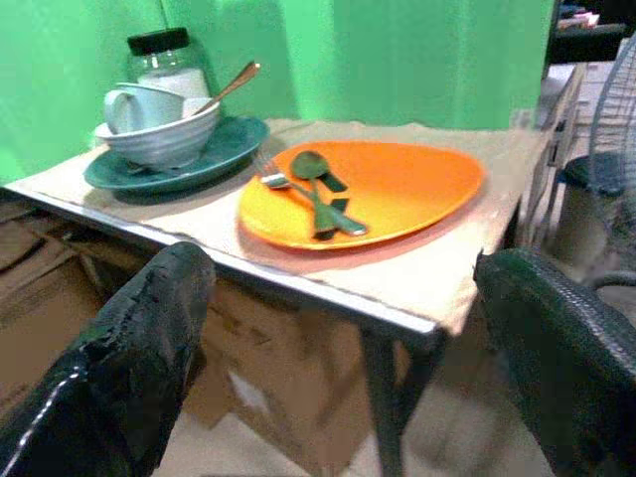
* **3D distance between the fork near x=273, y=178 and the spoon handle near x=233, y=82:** 17.0 cm
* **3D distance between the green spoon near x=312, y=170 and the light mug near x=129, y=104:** 21.6 cm
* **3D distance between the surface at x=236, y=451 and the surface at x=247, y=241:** 71.0 cm
